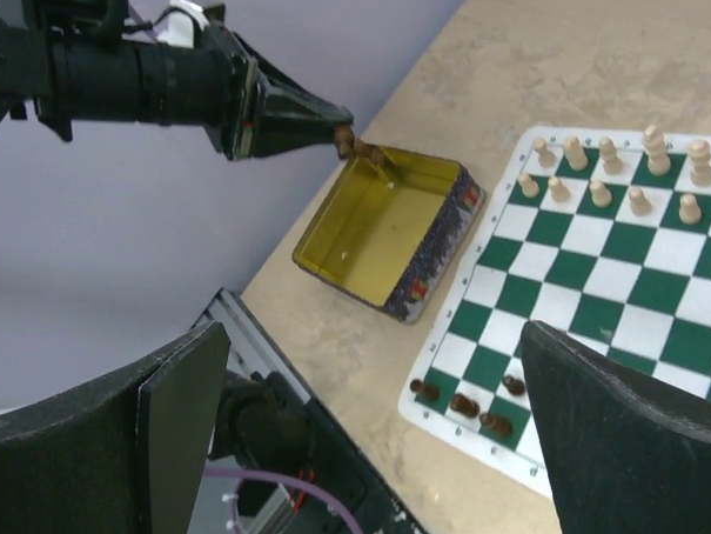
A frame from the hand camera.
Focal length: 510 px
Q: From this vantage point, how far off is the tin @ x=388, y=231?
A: The depth is 60.6 centimetres.
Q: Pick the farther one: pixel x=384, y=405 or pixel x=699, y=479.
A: Pixel x=384, y=405, it's more distant.
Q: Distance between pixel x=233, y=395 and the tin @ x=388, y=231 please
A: Somewhere around 26.7 centimetres.
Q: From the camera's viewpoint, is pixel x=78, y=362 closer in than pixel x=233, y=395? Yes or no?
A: No
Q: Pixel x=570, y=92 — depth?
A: Somewhere near 53.9 centimetres.
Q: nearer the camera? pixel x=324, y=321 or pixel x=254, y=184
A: The closer one is pixel x=324, y=321.
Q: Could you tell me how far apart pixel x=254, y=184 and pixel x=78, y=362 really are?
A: The distance is about 33.5 centimetres.
